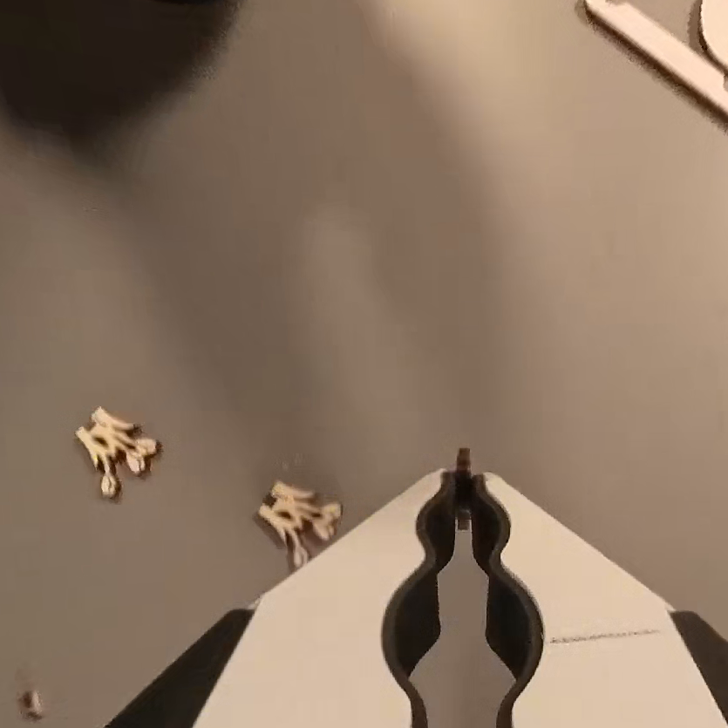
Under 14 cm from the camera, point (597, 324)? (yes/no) no
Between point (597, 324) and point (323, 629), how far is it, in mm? around 121 mm
